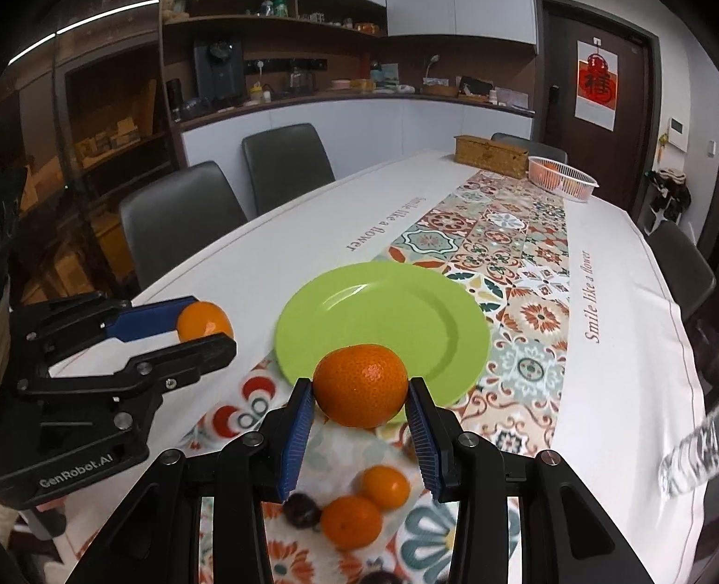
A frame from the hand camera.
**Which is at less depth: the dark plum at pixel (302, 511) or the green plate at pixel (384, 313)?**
The dark plum sits closer.

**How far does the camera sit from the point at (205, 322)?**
12.7cm.

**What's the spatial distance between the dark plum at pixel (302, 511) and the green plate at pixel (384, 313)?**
22.1cm

